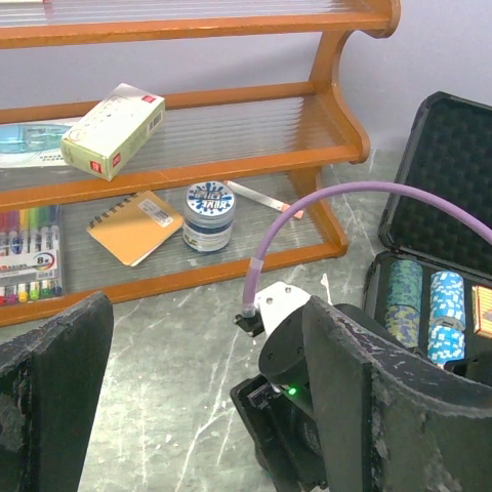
[INFO] the cream carton_width: 6.3 cm
[INFO] the cream carton depth: 42.9 cm
